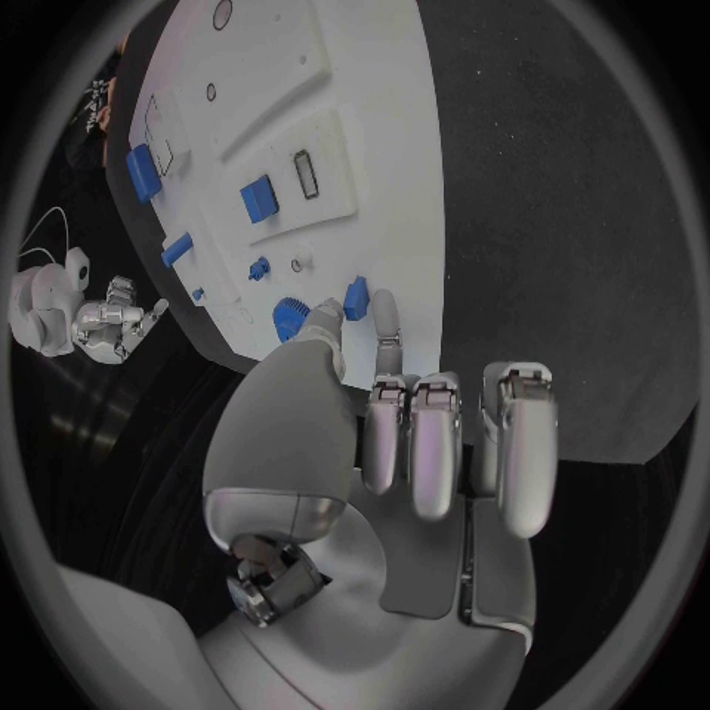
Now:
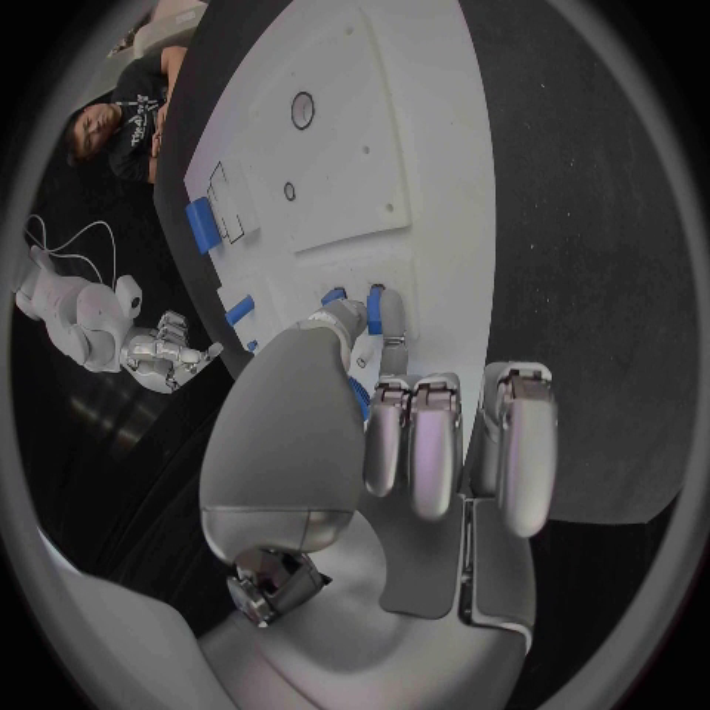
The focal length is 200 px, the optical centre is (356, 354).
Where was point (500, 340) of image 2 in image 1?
[461, 198]
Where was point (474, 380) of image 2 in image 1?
[434, 261]
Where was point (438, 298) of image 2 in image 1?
[372, 151]
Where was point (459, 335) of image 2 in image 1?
[405, 195]
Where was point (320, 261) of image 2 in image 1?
[245, 158]
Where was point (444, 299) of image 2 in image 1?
[380, 151]
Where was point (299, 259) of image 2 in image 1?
[226, 166]
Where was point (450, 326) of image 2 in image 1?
[392, 185]
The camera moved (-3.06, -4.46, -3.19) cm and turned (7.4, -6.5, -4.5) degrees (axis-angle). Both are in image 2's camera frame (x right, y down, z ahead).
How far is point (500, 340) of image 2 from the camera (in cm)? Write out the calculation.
In image 1: (461, 198)
Lens distortion: too large to triangulate
Estimated depth ≈ 12.1 cm
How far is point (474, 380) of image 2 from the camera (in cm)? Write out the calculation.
In image 1: (434, 261)
Lens distortion: too large to triangulate
Estimated depth ≈ 14.5 cm
